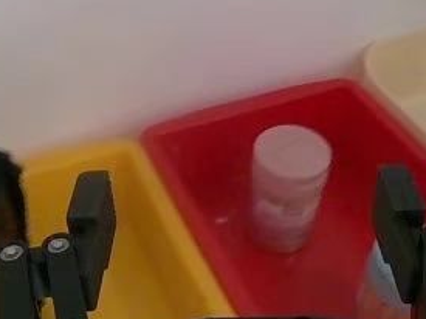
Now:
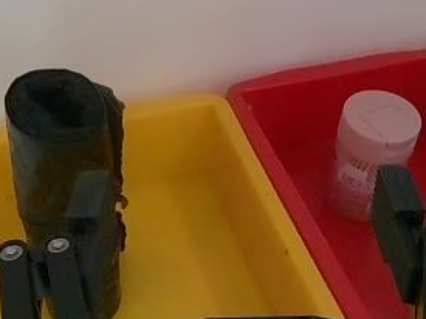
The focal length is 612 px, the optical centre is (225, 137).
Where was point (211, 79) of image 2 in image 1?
[118, 126]
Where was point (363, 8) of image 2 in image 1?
[268, 45]
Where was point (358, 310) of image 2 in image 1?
out of view
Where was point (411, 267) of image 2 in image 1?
on the gripper
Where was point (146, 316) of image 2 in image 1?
out of view
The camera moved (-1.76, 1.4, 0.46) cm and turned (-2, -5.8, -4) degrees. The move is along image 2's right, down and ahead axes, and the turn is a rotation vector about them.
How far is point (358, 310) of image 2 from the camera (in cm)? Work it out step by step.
Same point in image 1: out of view, so can't triangulate
Depth ≈ 30.9 cm
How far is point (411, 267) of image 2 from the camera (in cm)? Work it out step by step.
Same point in image 1: it moves with the camera, so can't triangulate
Depth ≈ 14.9 cm
